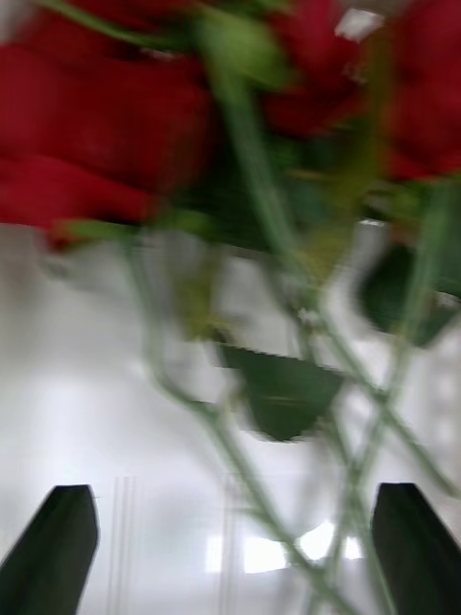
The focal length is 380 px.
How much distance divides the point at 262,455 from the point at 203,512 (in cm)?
3.8

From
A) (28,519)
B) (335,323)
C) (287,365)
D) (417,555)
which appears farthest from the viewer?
(335,323)

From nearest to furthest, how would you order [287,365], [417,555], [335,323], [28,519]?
1. [417,555]
2. [287,365]
3. [28,519]
4. [335,323]

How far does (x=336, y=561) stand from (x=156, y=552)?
0.291 feet

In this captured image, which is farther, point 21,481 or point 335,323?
point 335,323

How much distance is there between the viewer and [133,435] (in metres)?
0.17

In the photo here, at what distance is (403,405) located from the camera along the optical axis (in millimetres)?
201

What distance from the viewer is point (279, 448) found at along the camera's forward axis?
0.18 metres

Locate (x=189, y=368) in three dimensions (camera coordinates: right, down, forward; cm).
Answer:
(-1.6, 2.7, 17.0)

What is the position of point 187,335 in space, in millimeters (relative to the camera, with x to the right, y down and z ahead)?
(-16, 11, 160)

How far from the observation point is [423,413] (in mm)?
203

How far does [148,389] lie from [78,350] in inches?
1.37

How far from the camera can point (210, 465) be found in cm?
17.5

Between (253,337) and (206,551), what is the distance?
102mm

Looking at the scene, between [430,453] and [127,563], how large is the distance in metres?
0.16

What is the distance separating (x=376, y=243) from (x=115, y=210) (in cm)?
14.1

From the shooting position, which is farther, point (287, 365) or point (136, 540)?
point (136, 540)

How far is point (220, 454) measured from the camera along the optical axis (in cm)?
17.5

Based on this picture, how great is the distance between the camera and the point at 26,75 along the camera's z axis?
9.9cm

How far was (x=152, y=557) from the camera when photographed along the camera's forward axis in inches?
6.64

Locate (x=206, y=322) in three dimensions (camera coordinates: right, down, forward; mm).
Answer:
(-8, 6, 155)

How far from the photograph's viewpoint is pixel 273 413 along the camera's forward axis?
0.376ft

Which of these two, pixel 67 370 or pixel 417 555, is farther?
pixel 67 370
